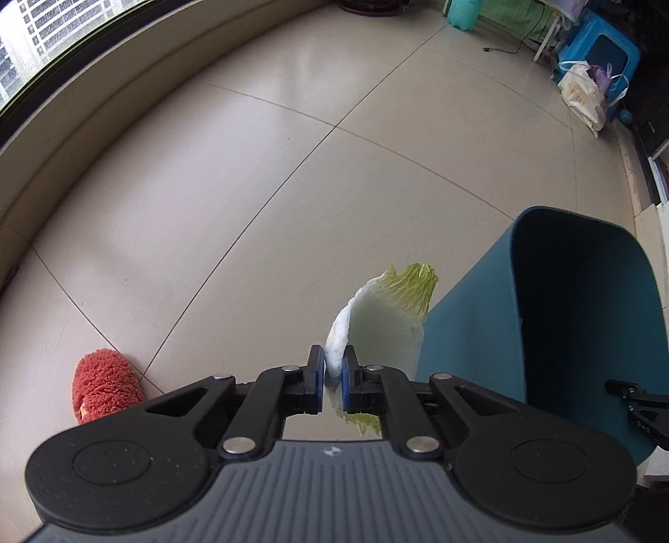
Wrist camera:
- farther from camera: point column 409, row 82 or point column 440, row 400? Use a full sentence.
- Measured from the camera, the farther of point column 409, row 82 and point column 440, row 400 is point column 409, row 82.
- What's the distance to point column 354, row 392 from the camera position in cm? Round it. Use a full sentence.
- Point column 354, row 392 appears at a camera distance of 10 cm.
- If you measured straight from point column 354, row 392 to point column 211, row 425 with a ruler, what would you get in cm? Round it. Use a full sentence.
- The estimated distance from point column 211, row 425 to point column 354, row 392 is 5 cm.
